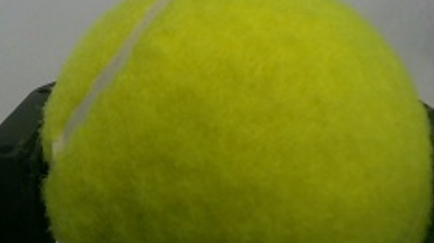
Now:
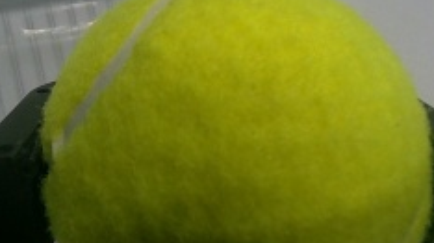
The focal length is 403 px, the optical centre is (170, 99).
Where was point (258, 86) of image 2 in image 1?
moved
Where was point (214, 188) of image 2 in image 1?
moved
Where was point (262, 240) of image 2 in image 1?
moved
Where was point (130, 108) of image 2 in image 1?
moved
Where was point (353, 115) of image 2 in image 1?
moved
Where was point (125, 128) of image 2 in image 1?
moved
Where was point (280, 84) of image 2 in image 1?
moved
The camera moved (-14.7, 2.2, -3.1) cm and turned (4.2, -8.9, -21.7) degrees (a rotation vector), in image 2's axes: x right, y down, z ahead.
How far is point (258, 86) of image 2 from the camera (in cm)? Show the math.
Match in image 1: it moved, so can't triangulate
Estimated depth ≈ 5.9 cm
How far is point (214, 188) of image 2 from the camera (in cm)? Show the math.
Match in image 1: it moved, so can't triangulate
Estimated depth ≈ 5.7 cm
